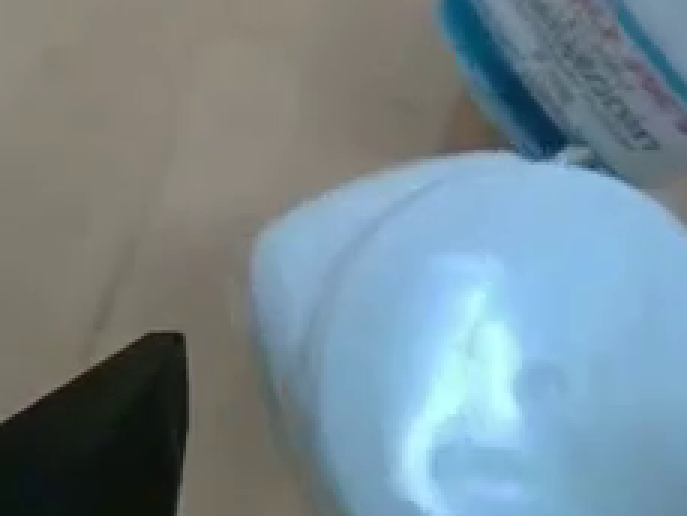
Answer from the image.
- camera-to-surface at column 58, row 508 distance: 7.1 cm
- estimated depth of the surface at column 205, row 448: 15.8 cm
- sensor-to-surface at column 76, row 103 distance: 16.3 cm
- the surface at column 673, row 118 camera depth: 12.7 cm
